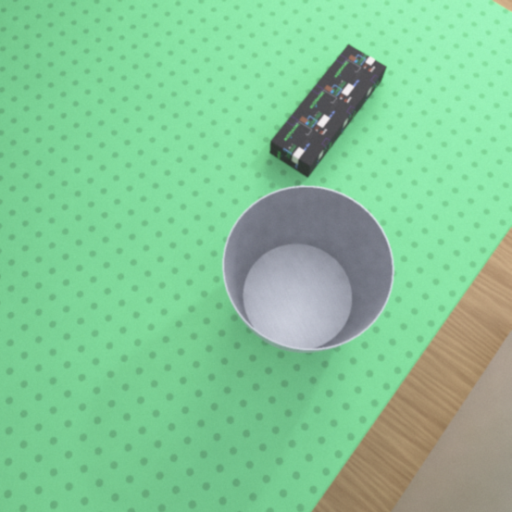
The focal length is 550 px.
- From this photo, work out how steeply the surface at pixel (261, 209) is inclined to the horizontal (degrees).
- 85 degrees.
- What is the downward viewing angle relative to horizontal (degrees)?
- 73 degrees.
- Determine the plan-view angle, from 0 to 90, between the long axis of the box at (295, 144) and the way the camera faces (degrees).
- 35 degrees.
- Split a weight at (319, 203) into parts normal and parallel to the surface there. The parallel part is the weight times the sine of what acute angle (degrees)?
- 85 degrees.
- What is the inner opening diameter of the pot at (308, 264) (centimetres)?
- 14.4 centimeters.
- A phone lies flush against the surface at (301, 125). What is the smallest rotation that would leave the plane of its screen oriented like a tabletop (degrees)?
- 0 degrees.
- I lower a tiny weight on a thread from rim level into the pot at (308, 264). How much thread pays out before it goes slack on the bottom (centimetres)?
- 11.6 centimeters.
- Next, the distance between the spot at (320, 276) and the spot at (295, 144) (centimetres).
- 14.7 centimeters.
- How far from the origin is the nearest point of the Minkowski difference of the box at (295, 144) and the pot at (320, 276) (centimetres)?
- 7.5 centimeters.
